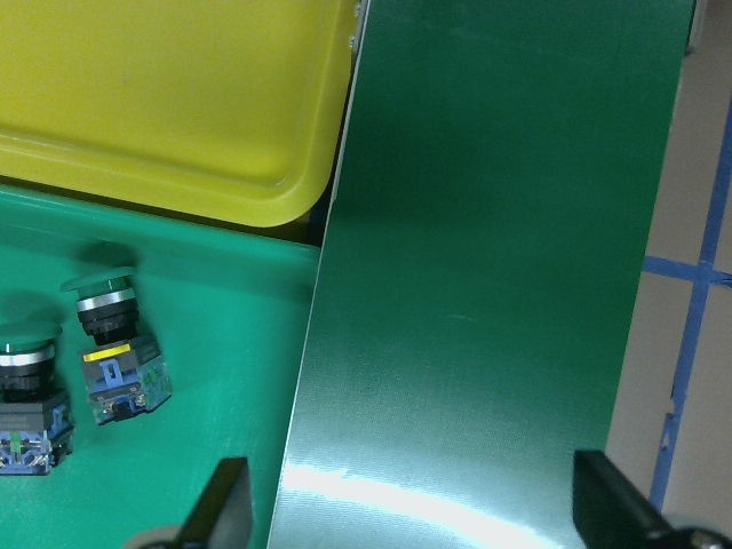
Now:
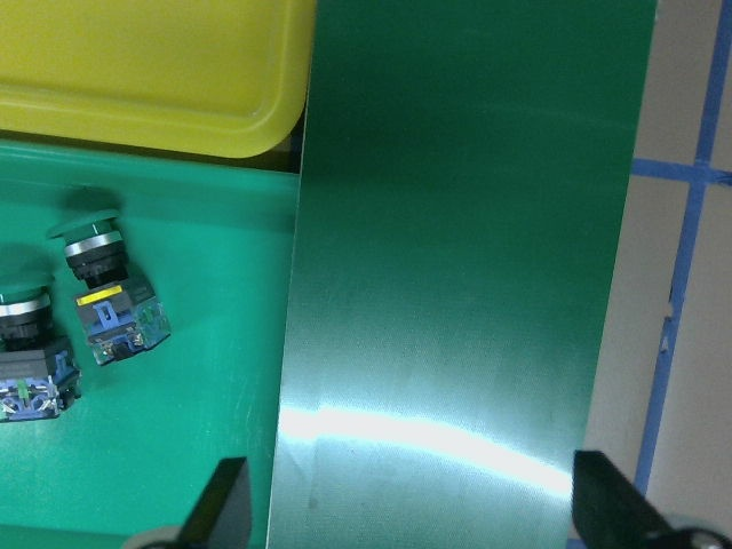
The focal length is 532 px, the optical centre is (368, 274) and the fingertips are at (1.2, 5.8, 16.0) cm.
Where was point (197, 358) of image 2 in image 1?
[195, 422]
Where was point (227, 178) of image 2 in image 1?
[245, 245]
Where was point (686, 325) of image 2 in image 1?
[688, 423]
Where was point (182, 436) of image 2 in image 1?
[172, 502]
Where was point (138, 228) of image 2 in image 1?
[152, 287]
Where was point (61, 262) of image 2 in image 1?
[71, 315]
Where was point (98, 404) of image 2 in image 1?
[90, 463]
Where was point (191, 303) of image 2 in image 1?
[196, 365]
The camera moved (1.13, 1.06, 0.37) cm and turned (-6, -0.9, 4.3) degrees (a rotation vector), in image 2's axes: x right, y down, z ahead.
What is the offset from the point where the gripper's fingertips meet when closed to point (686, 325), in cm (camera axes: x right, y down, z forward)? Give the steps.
Match in image 1: (688, 423)
Lens distortion: small
Without the rotation = (688, 423) rotated by (6, 0.9, -4.3) degrees = (701, 341)
Parallax in y = 341 − 325 = 16 px
Pixels from centre = 341 − 274 = 67 px
Depth = (focal length × move down − pixels from centre × move ahead) ÷ parallax = (532 × 1.06 − 67 × 0.37) ÷ 16 = (563.92 − 24.79) ÷ 16 = 539.13 ÷ 16 = 33.7 cm
Right of the camera = (x − centre x) × depth ÷ focal length = (686 − 368) × 33.7 ÷ 532 = 20.1 cm
Down from the camera = (y − centre y) × depth ÷ focal length = (325 − 274) × 33.7 ÷ 532 = 3.2 cm
From the fingertips = (right, down, depth) − fingertips = (20.1, 3.2, 33.7) − (1.2, 5.8, 16.0) = (18.9, -2.6, 17.7) cm
Between the fingers? no
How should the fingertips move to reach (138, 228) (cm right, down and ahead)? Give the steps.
Match in image 1: (152, 287)
Lens distortion: small
Without the rotation = (152, 287) rotated by (6, 0.9, -4.3) degrees = (161, 247)
Parallax in x = 161 − 138 = 23 px
Pixels from centre = 161 − 368 = -207 px
Depth = (focal length × move right − pixels from centre × move ahead) ÷ parallax = (532 × 1.13 − (-207) × 0.37) ÷ 23 = (601.16 − (-76.59)) ÷ 23 = 677.75 ÷ 23 = 29.5 cm
Right of the camera = (x − centre x) × depth ÷ focal length = (138 − 368) × 29.5 ÷ 532 = -12.8 cm
Down from the camera = (y − centre y) × depth ÷ focal length = (228 − 274) × 29.5 ÷ 532 = -2.6 cm
From the fingertips = (right, down, depth) − fingertips = (-12.8, -2.6, 29.5) − (1.2, 5.8, 16.0) = (-14.0, -8.4, 13.5) cm
Between the fingers? no
